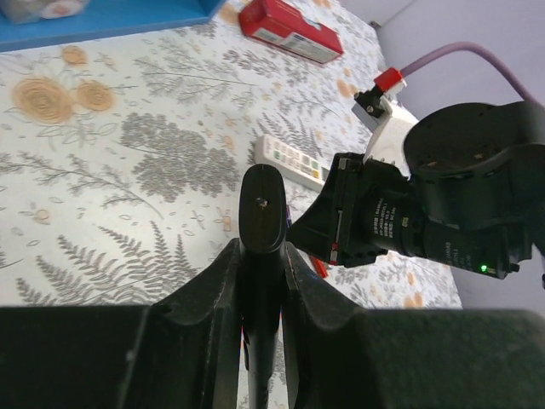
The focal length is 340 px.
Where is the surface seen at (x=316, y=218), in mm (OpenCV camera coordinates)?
(49, 11, 327)

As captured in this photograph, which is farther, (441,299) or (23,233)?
(441,299)

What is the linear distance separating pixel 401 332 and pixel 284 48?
546mm

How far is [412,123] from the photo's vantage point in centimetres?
28.8

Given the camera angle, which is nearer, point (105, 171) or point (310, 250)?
point (105, 171)

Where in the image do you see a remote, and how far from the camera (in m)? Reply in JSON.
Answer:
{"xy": [290, 160], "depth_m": 0.415}

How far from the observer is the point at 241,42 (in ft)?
1.48

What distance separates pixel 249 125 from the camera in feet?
1.35

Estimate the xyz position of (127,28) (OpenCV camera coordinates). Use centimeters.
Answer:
(-13.5, -17.4, 32.2)

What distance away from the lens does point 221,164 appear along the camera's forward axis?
0.36 meters

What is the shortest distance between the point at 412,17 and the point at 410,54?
0.09m

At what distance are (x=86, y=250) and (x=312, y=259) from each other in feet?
0.84

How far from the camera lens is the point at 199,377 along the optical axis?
0.06m

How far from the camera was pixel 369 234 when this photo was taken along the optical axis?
0.28 metres

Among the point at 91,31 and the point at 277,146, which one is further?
the point at 277,146

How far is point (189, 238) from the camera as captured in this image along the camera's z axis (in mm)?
312

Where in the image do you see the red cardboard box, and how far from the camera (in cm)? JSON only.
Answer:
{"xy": [289, 30], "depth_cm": 46.8}

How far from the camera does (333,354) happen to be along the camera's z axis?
41 millimetres
